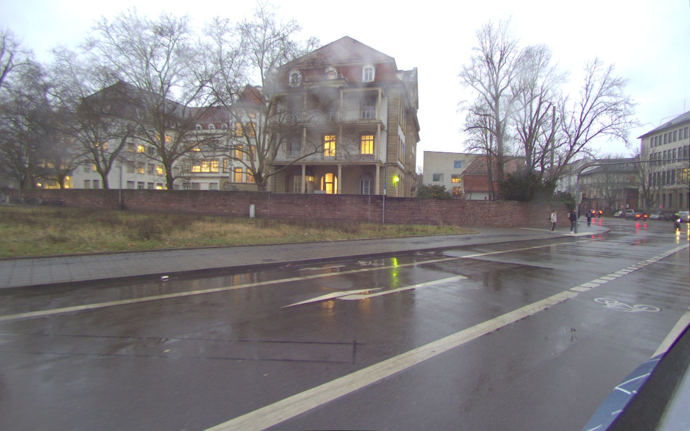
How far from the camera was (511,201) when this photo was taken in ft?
104

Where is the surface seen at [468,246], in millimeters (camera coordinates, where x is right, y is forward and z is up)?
(5607, 15637, -1502)

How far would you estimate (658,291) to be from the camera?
7.04m

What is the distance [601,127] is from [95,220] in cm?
3798

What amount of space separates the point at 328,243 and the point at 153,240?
6.01m

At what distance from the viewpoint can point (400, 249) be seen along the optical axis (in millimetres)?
12861

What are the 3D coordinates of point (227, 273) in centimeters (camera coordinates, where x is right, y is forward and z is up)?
(-271, 855, -144)

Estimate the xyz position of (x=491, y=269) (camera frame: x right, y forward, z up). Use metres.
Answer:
(4.03, 9.54, -1.49)

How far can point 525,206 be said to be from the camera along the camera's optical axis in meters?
32.2

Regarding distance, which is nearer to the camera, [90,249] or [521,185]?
[90,249]

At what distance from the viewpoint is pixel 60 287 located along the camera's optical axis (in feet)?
21.7

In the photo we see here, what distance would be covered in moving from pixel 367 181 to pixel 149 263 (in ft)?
119

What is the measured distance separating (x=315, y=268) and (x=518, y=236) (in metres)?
15.8

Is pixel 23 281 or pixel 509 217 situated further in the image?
pixel 509 217

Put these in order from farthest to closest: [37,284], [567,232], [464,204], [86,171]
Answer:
[86,171], [464,204], [567,232], [37,284]

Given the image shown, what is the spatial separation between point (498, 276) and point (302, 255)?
5.33 metres

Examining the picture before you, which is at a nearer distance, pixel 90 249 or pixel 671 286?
pixel 671 286

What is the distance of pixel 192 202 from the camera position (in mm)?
35113

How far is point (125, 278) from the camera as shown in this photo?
730 centimetres

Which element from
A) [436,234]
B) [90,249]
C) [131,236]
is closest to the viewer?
[90,249]

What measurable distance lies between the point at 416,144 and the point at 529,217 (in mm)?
35537

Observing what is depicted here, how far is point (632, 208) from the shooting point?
7957cm

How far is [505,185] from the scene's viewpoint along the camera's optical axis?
32.9 metres
